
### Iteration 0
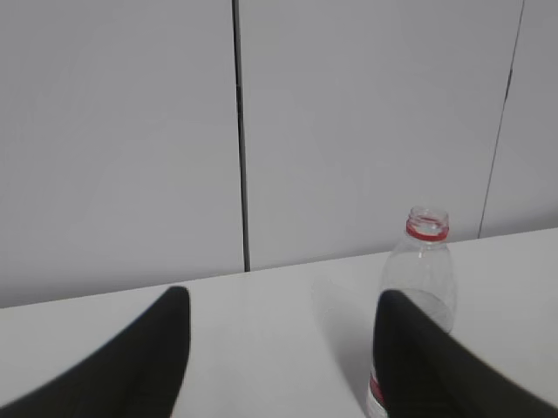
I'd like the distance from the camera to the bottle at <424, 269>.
33.4 cm

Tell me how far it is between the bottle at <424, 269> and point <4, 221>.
50.1 cm

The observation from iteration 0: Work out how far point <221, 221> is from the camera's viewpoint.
61.0 cm


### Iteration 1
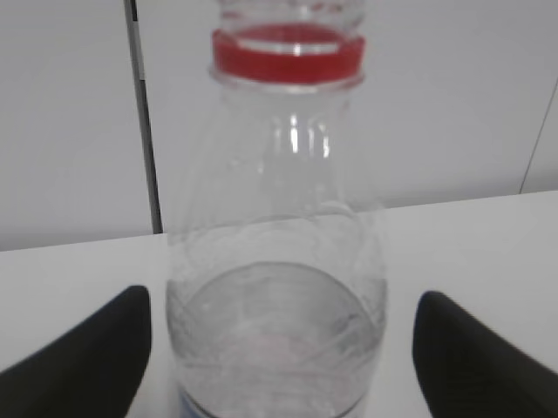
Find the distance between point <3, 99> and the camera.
32.0 cm

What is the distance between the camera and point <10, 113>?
32.6 cm

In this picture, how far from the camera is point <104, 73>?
32.7 cm

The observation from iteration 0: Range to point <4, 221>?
54.1 cm

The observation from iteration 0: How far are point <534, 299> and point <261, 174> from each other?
39.8 cm

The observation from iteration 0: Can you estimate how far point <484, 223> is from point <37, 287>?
69.2 cm

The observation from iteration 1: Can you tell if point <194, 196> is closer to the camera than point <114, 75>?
no

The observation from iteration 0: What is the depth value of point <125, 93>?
50.9 cm

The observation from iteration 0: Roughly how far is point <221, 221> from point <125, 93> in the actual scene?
21.2 cm

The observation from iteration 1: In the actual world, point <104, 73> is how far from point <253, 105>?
11.8 cm

